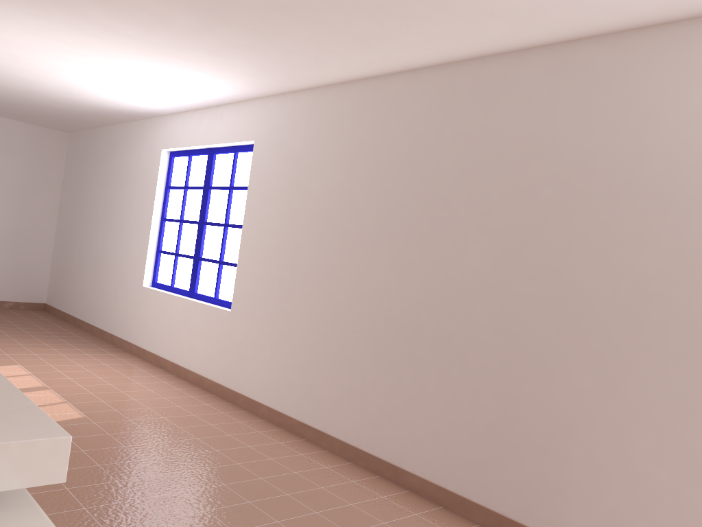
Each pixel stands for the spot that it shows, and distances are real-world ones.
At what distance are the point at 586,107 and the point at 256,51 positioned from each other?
6.78 ft

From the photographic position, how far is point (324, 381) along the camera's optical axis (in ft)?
13.5

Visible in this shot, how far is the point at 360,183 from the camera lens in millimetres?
4063

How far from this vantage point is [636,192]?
8.97 feet

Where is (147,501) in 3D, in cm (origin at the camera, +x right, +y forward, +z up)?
(-96, 287, -112)

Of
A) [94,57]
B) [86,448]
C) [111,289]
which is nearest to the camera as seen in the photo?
[86,448]

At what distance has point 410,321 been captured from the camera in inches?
143

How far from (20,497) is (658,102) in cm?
279

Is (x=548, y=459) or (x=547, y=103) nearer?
(x=548, y=459)

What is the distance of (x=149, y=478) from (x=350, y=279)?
1.70 meters

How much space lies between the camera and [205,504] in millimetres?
2927

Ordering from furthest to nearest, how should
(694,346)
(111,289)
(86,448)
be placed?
(111,289), (86,448), (694,346)

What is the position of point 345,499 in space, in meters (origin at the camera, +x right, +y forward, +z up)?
(-0.03, 3.22, -1.25)

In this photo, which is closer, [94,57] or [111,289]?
[94,57]

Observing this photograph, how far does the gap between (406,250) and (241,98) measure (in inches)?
91.8

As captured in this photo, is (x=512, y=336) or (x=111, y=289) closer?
(x=512, y=336)

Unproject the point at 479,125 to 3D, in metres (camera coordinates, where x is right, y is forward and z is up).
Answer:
(0.72, 3.40, 0.77)

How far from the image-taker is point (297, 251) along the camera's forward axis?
176 inches

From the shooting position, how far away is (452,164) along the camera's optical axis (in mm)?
3512

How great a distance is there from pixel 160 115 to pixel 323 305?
3.35 m

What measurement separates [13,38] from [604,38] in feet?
12.9

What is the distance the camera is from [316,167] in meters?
4.42

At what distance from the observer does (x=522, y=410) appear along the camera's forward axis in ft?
9.95
